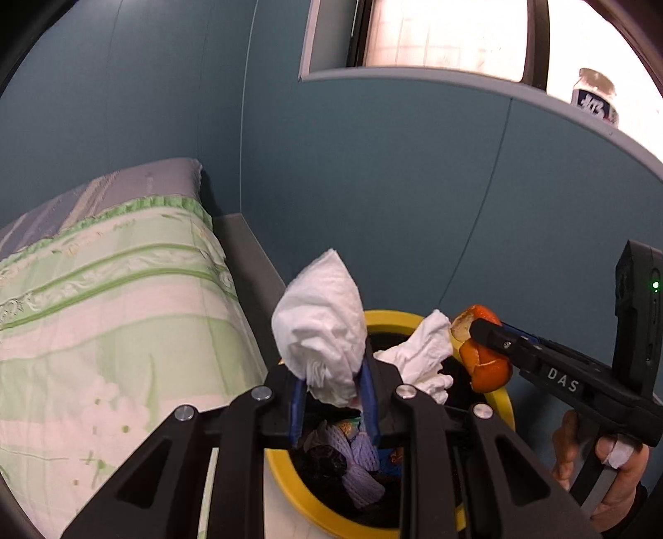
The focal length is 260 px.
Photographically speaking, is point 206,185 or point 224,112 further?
point 206,185

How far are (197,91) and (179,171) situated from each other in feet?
1.91

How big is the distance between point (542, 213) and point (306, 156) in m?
0.67

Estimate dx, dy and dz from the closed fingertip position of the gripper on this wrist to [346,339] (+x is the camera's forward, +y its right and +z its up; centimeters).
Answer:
(-4.3, 0.6, 1.5)

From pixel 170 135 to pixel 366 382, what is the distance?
163.2 centimetres

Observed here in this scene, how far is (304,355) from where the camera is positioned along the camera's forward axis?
0.08 m

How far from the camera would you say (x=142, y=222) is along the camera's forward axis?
1.475 feet

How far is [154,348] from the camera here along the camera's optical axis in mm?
241

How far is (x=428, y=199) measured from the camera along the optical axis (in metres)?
0.40

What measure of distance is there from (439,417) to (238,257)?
1.35m

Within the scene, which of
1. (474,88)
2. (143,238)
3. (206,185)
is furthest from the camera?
(206,185)

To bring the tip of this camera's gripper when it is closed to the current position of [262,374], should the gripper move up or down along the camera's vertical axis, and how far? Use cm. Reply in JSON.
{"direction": "down", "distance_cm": 8.6}

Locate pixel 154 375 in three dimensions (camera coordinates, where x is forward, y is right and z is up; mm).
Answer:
(217, -194, -102)

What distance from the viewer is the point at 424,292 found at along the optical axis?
464mm

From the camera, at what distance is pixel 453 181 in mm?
348

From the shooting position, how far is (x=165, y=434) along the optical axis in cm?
5.1

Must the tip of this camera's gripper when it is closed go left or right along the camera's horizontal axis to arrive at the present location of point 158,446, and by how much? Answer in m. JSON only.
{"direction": "left", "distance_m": 0.047}

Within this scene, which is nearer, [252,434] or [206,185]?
[252,434]

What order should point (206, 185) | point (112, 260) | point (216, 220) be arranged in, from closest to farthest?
point (112, 260) < point (206, 185) < point (216, 220)

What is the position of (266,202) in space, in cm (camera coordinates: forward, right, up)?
(113.5, -30.4, 37.2)

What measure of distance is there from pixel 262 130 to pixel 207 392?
1.15 m

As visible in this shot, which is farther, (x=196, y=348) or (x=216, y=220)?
(x=216, y=220)

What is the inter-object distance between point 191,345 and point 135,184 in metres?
0.98

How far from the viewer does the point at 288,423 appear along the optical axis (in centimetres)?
6.6

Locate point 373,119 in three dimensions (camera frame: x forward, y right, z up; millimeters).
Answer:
(450, 89, 339)

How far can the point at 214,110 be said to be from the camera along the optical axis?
1129mm

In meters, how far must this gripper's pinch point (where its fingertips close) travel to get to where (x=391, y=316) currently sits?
0.20
